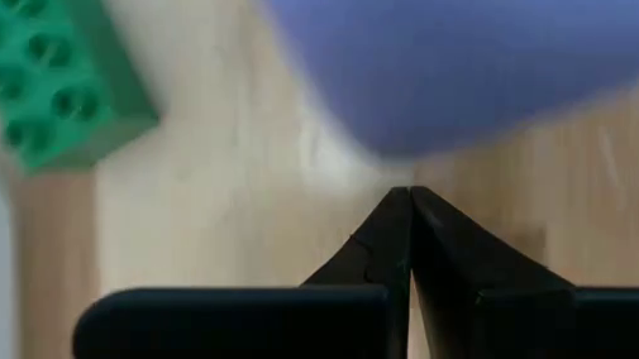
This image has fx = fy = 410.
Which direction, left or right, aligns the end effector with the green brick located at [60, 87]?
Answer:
left
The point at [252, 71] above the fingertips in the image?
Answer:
yes
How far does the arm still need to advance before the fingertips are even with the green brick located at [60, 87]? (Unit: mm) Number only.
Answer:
8
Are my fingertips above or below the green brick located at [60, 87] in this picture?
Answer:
below
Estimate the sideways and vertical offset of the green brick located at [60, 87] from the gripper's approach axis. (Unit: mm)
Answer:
94 left, then 30 up
